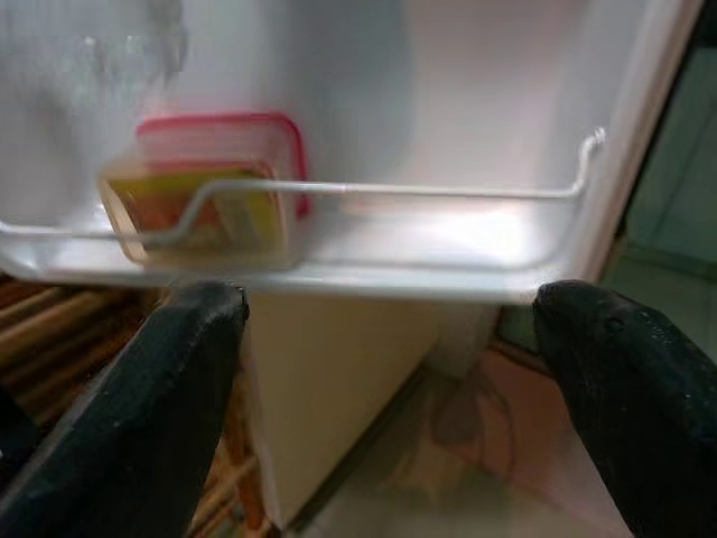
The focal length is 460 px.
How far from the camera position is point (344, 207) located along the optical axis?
0.887 feet

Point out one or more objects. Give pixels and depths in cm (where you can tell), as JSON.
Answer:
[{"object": "wire rail", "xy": [448, 192]}, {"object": "red-lidded container", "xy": [220, 197], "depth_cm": 21.3}]

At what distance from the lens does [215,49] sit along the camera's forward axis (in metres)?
0.231

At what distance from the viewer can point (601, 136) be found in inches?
7.26

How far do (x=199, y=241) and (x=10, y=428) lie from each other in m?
0.322

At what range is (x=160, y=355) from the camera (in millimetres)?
65

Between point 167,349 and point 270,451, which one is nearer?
point 167,349

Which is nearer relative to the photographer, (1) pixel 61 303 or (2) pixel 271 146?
(2) pixel 271 146

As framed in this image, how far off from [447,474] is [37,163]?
2.817 ft

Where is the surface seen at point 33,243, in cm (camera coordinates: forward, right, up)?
(25.1, -18.3, 1.2)

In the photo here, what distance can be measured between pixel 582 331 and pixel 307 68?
20.2 cm

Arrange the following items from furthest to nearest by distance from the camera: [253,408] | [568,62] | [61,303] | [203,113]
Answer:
1. [253,408]
2. [61,303]
3. [203,113]
4. [568,62]

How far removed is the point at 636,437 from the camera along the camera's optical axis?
0.226ft

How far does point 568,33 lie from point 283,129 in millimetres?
146

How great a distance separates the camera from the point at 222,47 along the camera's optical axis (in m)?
0.230

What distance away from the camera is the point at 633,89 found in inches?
6.76

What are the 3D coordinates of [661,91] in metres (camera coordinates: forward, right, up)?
(0.179, 0.121, 0.070)

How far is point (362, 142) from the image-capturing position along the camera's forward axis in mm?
254
